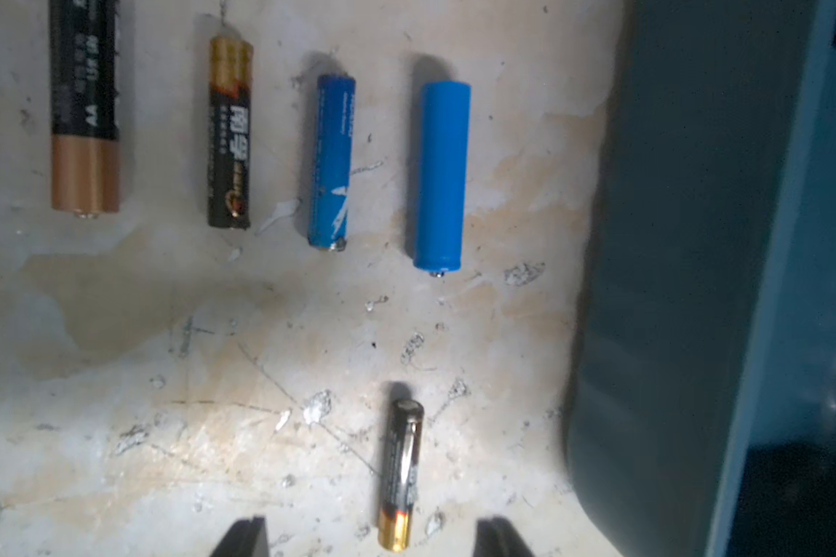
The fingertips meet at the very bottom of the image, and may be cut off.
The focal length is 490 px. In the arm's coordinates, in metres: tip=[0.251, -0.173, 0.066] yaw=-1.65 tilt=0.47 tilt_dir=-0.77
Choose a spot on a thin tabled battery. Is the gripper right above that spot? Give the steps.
Thin tabled battery: at (402, 471)
Going straight down, the gripper lands at: (329, 423)
Error right in the image ≈ 0.020 m
Error up in the image ≈ -0.014 m
Image right, in the arm's axes = (cos(yaw), sin(yaw)) = (cos(-1.65), sin(-1.65)) = (-0.079, -0.997)
Image up, in the arm's axes = (-sin(yaw), cos(yaw)) = (0.997, -0.079)
Move = error right * image right + error up * image up = 0.020 * (-0.079, -0.997) + (-0.014) * (0.997, -0.079) = (-0.016, -0.019) m
Goal = tip + move = (0.251, -0.173) + (-0.016, -0.019) = (0.235, -0.192) m
Length of the move = sqrt((-0.016)^2 + (-0.019)^2) = 0.025 m
Lined up (within 0.02 m)? 0.025 >= 0.02, so no
